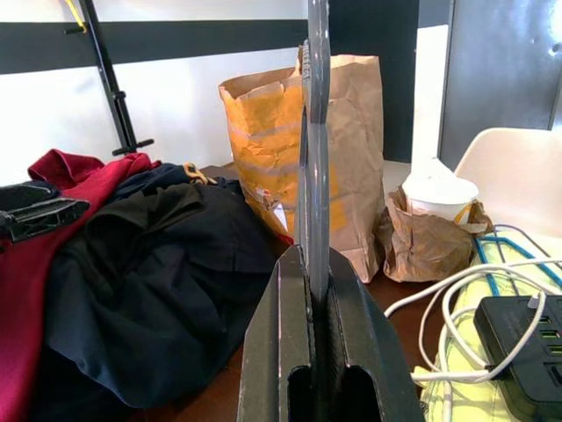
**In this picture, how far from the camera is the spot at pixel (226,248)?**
Around 0.412m.

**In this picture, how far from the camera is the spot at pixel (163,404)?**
Around 0.339m.

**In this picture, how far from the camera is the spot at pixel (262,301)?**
Around 0.079m.

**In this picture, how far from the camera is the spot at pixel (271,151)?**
Around 0.407m.

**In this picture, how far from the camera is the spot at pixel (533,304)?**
Around 0.296m.

